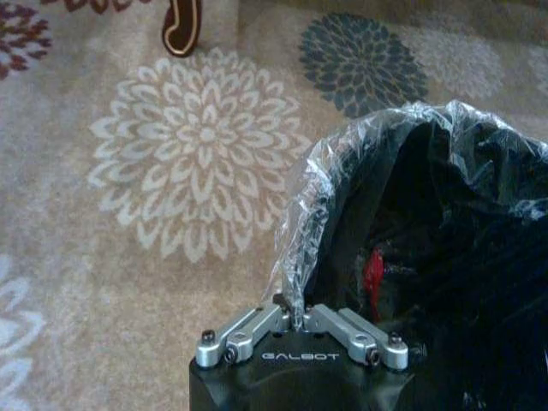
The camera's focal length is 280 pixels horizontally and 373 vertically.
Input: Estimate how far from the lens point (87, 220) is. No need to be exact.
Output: 19 in.
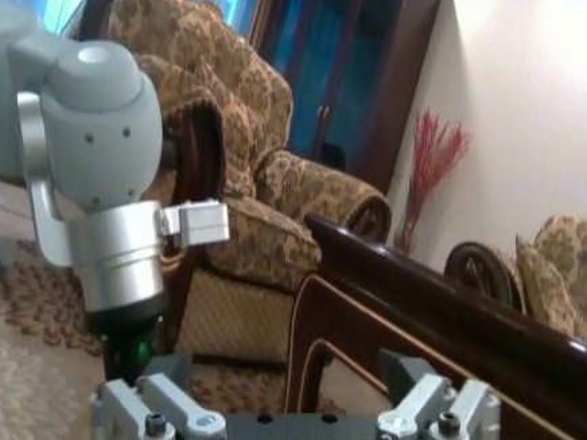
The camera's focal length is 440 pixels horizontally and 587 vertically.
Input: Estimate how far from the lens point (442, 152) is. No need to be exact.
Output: 118 in.
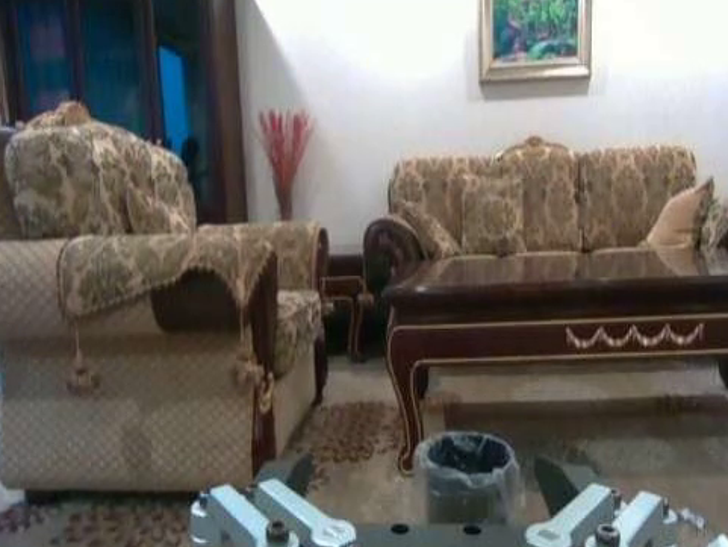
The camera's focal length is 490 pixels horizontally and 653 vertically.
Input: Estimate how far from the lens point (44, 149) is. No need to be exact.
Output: 64 in.
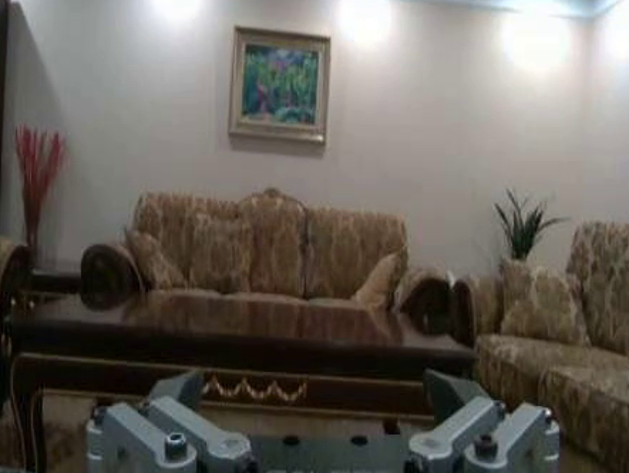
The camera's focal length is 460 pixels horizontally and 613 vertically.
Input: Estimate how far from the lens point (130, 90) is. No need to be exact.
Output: 139 in.
